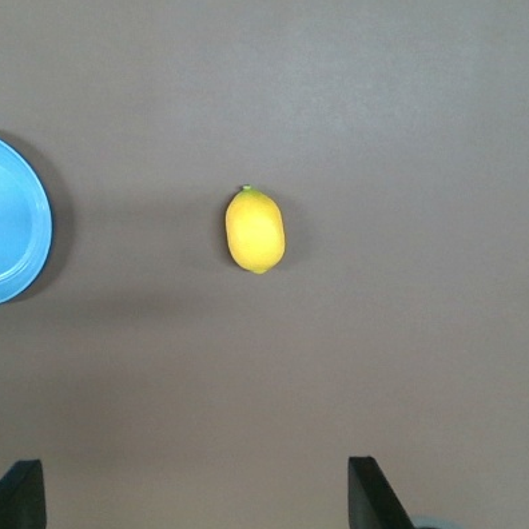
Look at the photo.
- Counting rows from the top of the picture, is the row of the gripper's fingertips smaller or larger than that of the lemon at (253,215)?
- Larger.
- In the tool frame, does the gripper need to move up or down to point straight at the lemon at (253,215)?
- Up.
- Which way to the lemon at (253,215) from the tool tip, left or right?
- Right.
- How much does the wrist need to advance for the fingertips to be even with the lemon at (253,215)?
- 37.4 centimeters.
